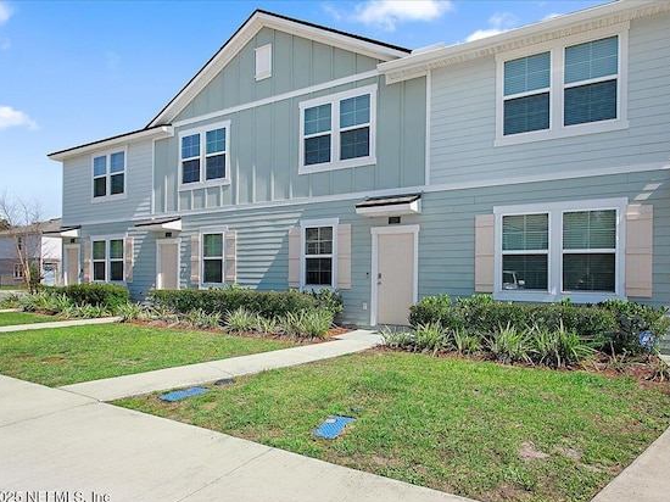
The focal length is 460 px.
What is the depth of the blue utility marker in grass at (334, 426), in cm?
428.1
